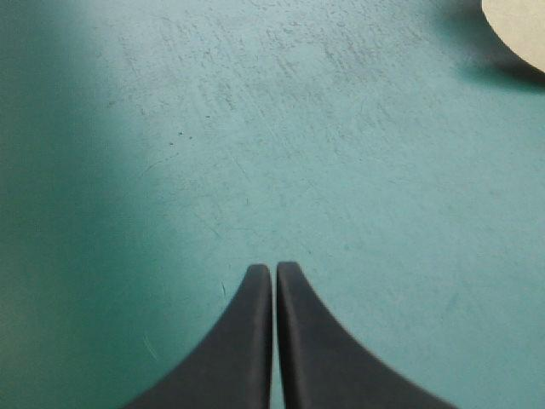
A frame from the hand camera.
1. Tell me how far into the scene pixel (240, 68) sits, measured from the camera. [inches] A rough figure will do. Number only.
16
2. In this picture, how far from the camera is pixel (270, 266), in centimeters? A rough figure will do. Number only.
29
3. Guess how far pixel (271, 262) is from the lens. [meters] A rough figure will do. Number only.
0.29
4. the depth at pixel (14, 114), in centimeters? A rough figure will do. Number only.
38
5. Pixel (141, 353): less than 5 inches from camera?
No.
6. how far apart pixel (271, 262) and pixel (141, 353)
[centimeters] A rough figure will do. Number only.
10
